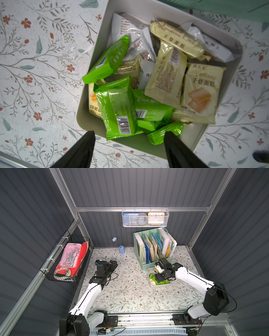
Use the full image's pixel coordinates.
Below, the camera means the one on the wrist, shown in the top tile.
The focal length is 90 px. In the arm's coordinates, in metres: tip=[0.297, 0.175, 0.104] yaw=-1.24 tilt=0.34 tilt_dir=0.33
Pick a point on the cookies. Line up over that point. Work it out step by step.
Cookies: pixel (166, 75)
Spot straight below the gripper: (130, 122)
Gap right in the picture ≈ 0.044 m
Gap up in the picture ≈ 0.055 m
Picture right, in the arm's axes = (cos(yaw), sin(yaw)) = (cos(-1.24), sin(-1.24)) = (0.325, -0.946)
Picture up, in the arm's axes = (-sin(yaw), cos(yaw)) = (0.946, 0.325)
Move = gap right × picture right + gap up × picture up = 0.044 × (0.325, -0.946) + 0.055 × (0.946, 0.325) = (0.066, -0.024) m
Goal = tip + move = (0.297, 0.175) + (0.066, -0.024) = (0.363, 0.151) m
Distance to move = √(0.066² + (-0.024)²) = 0.070 m
Lined up before moving (within 0.02 m)? 0.070 ≥ 0.02, so no
